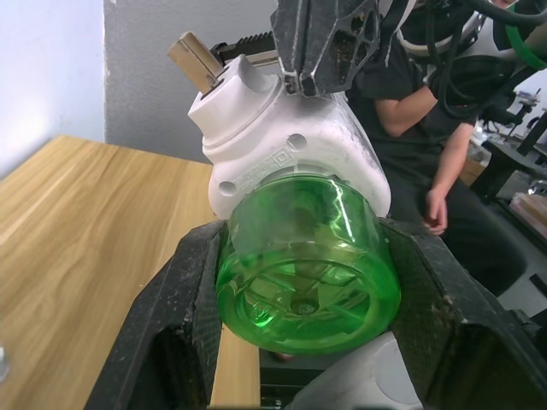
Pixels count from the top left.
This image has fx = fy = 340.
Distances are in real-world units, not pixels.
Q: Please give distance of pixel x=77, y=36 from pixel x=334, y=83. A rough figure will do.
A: ~581 mm.
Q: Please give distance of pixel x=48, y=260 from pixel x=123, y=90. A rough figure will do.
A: ~481 mm.
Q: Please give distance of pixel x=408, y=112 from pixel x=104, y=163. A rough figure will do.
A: ~801 mm.
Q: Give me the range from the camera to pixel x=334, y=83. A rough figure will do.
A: ~90 mm.
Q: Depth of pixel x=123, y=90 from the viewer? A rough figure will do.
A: ~681 mm.
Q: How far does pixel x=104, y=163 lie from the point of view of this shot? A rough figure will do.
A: ~453 mm.
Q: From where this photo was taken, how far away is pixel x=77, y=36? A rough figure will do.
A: ~521 mm.
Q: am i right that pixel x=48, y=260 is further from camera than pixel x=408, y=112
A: No.
